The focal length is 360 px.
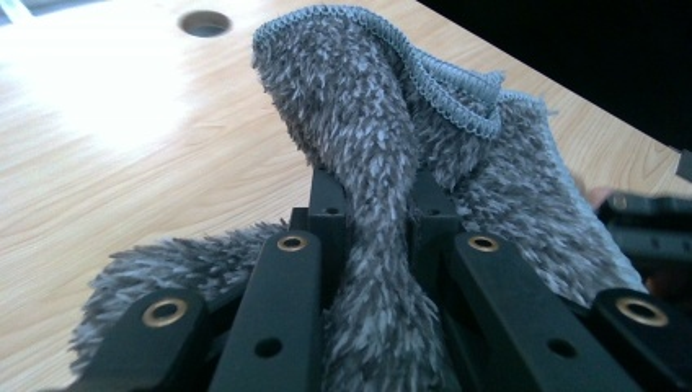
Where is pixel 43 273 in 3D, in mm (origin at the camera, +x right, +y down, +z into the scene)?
(-171, 44, 199)

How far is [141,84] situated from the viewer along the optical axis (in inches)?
11.69

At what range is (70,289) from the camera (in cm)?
19.6

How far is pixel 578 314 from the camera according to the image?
65 millimetres

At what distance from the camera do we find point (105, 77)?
0.295m

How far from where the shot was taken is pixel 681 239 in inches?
5.46

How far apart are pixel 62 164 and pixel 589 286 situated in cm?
30.1

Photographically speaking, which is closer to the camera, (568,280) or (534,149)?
(568,280)

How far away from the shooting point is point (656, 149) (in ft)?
1.159

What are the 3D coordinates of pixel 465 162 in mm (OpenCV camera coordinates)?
(39, -11, 116)

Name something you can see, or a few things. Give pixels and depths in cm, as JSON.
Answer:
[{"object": "grey fluffy cloth", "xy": [368, 115], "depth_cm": 9.7}]

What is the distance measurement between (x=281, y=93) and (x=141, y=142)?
0.204m

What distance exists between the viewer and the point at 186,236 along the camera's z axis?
224 millimetres

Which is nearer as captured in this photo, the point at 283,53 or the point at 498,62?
the point at 283,53

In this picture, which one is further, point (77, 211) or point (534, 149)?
point (77, 211)

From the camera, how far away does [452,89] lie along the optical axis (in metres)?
0.122

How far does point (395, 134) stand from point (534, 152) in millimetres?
52

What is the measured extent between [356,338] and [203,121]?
25.7cm
